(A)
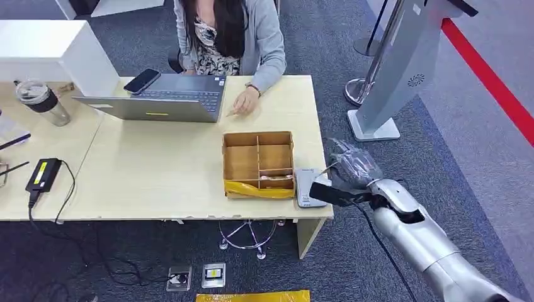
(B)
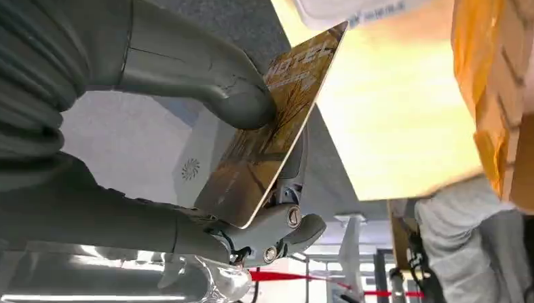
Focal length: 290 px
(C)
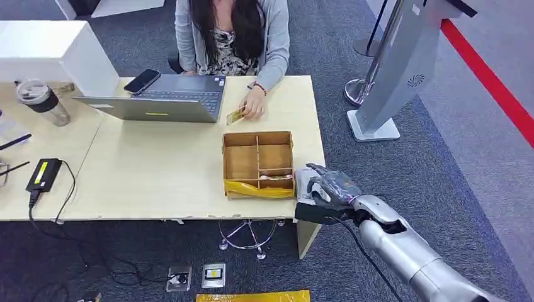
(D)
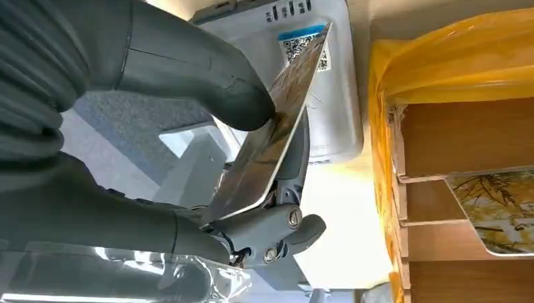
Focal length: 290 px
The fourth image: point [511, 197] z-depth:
11 centimetres
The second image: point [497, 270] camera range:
51 centimetres
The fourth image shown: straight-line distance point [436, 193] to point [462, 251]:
9 centimetres
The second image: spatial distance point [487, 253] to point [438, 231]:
9 centimetres
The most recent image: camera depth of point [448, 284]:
20 centimetres
